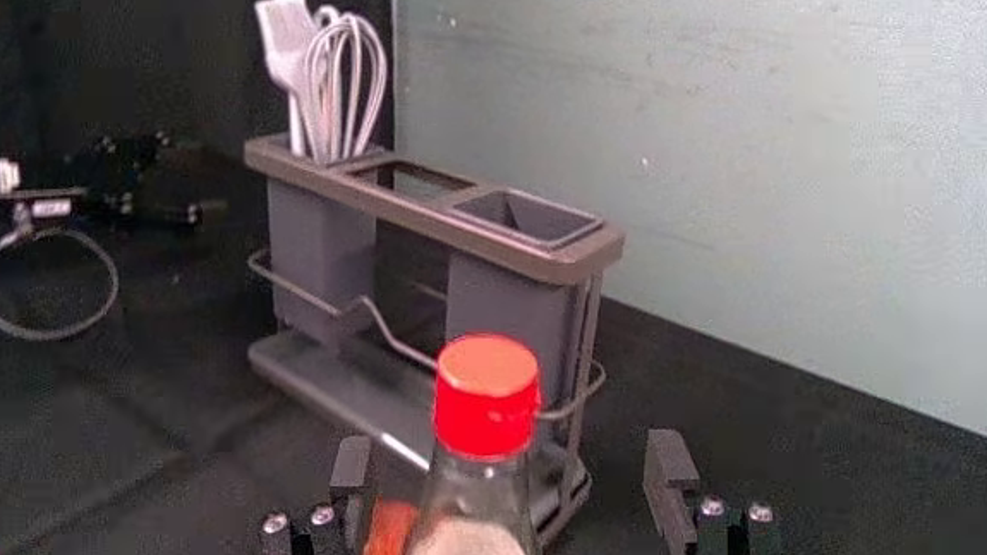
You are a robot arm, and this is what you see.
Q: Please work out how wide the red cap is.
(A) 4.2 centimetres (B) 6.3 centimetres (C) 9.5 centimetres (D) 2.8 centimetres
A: D
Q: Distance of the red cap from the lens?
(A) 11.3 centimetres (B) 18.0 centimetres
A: B
